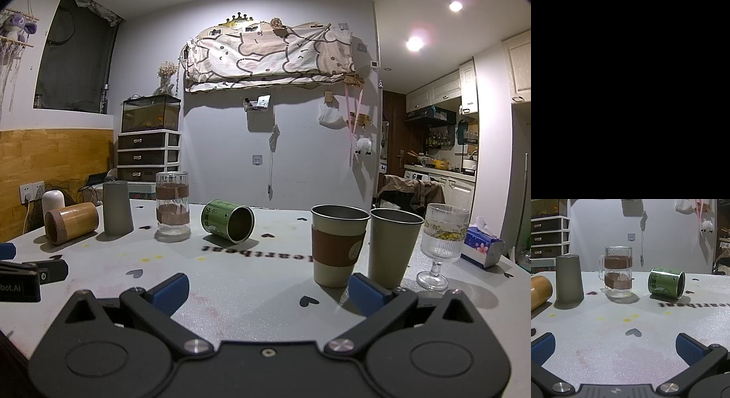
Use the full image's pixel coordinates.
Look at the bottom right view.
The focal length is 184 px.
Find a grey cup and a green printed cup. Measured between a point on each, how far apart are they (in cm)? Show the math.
Grey cup: at (569, 278), depth: about 44.0 cm
Green printed cup: at (666, 284), depth: about 44.7 cm
Difference across the image: about 24.2 cm
Depth difference = 44.7 - 44.0 = 0.7 cm
Distance = sqrt(difference across the image^2 + depth difference^2) = sqrt(24.2^2 + 0.7^2) = 24.2 cm
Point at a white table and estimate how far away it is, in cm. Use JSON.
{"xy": [606, 348], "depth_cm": 27.4}
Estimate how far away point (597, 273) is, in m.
0.746
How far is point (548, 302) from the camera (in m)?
0.451
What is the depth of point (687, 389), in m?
0.060
